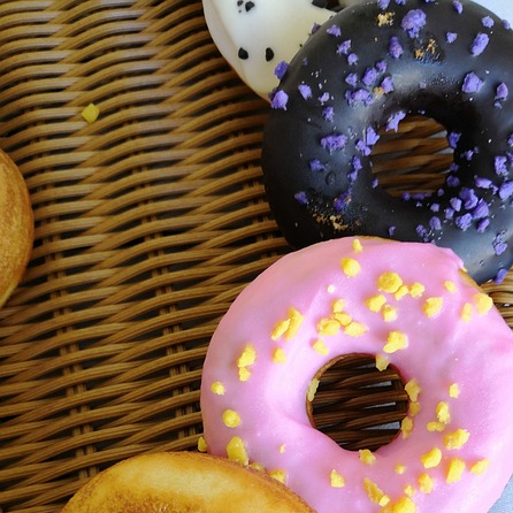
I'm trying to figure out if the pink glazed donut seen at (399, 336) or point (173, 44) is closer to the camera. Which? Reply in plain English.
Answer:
Between point (173, 44) and the pink glazed donut seen at (399, 336), the nearer to the camera turns out to be the pink glazed donut seen at (399, 336).
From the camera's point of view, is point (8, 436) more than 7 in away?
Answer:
yes
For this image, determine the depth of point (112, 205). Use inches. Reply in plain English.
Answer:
The camera is separated from point (112, 205) by 14.0 in.
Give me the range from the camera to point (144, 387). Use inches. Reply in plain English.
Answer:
The distance between the lens and point (144, 387) is 13.5 in.
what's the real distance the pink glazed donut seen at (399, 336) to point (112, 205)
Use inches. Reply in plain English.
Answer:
The pink glazed donut seen at (399, 336) and point (112, 205) sit about 4.0 in from each other.
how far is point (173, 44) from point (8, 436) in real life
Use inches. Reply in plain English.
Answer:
Point (8, 436) and point (173, 44) sit about 5.0 in from each other.
